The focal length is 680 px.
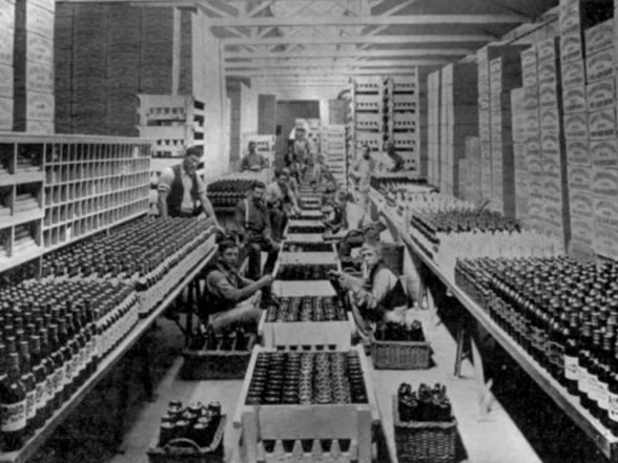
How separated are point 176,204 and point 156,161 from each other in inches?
44.1

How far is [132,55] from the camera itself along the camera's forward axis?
35.9 ft

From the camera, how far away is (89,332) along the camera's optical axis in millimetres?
3719

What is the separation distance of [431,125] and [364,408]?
11633 millimetres

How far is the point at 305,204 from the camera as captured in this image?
14908mm

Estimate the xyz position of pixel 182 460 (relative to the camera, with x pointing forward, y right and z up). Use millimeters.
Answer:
(4023, -747, -1351)

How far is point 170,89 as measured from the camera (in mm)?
10889

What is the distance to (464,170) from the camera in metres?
12.0

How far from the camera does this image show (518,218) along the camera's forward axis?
8036mm

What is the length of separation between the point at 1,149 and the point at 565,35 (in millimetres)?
4781

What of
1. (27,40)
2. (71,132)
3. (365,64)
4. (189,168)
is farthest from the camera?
(365,64)

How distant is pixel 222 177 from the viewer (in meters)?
14.0

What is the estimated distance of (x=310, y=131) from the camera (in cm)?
3205

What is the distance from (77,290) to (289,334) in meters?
1.61

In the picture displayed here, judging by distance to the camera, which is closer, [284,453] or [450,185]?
[284,453]

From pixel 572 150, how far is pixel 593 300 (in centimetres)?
279

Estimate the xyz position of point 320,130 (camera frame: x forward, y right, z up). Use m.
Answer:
(30.35, 0.49, 4.48)

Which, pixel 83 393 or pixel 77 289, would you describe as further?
pixel 77 289

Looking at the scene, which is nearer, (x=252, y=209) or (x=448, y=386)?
(x=448, y=386)

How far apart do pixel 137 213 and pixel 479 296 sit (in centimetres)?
493

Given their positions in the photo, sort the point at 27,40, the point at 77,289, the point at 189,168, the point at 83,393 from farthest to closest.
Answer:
the point at 189,168, the point at 27,40, the point at 77,289, the point at 83,393

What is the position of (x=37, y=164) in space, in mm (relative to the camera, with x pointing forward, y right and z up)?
(5348, -2128, 527)

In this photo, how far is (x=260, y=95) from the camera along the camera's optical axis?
87.2ft
